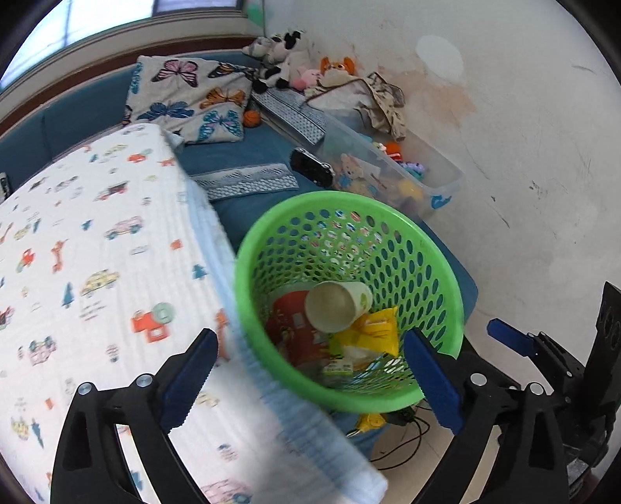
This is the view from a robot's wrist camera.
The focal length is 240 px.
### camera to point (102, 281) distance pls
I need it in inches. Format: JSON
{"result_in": 6.9}

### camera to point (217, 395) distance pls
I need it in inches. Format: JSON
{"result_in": 6.0}

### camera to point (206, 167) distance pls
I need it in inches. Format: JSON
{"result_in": 30.5}

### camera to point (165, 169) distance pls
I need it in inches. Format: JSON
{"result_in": 11.2}

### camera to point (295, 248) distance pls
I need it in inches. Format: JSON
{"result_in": 13.8}

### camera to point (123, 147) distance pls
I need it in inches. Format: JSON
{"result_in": 12.0}

